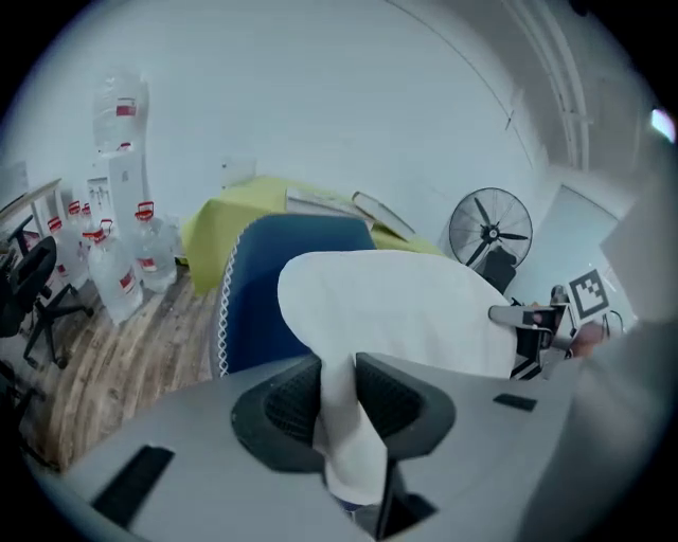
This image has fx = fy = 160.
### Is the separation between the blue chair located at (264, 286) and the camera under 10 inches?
Yes.

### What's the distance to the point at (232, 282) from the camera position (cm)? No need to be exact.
~17 centimeters.

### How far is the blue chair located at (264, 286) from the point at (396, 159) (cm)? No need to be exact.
~116 centimeters.

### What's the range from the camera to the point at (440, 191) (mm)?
~1093 millimeters.

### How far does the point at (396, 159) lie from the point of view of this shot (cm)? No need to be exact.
~90 centimeters.

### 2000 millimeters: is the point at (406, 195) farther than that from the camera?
No.

